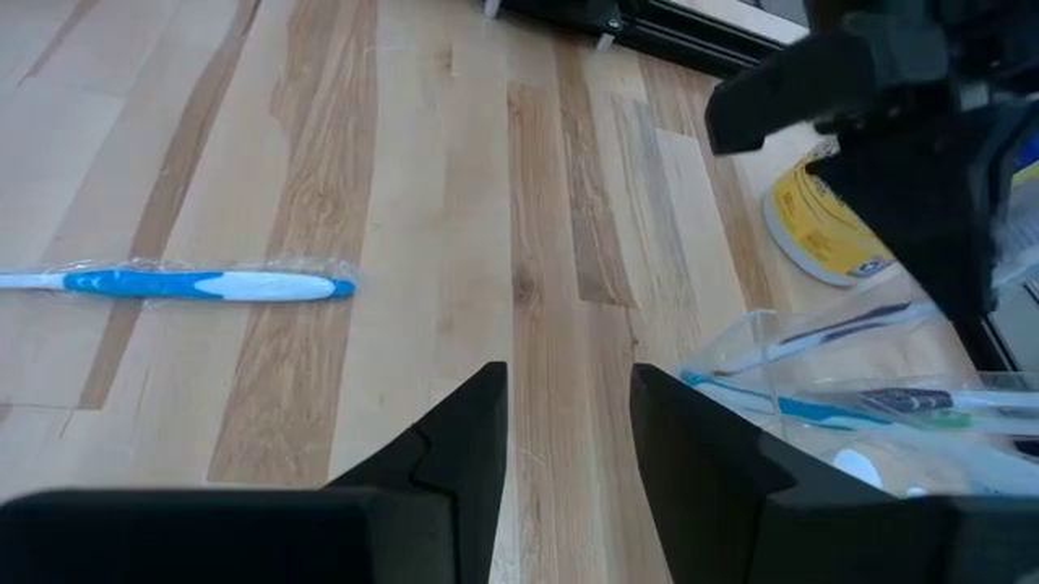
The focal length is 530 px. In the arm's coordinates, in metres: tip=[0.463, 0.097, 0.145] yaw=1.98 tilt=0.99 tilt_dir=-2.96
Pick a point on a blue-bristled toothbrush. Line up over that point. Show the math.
Blue-bristled toothbrush: at (232, 286)
Going straight down, the gripper lands at: (429, 521)
Error right in the picture ≈ -0.105 m
Error up in the picture ≈ 0.093 m
Picture right, in the arm's axes = (cos(yaw), sin(yaw)) = (cos(1.98), sin(1.98)) = (-0.398, 0.917)
Picture up, in the arm's axes = (-sin(yaw), cos(yaw)) = (-0.917, -0.398)
Move = error right · picture right + error up · picture up = -0.105 · (-0.398, 0.917) + 0.093 · (-0.917, -0.398) = (-0.043, -0.133) m
New position = tip + move = (0.463, 0.097) + (-0.043, -0.133) = (0.420, -0.036) m
Distance to move = √((-0.043)² + (-0.133)²) = 0.140 m
Already lined up (within 0.02 m)? 0.140 ≥ 0.02, so no
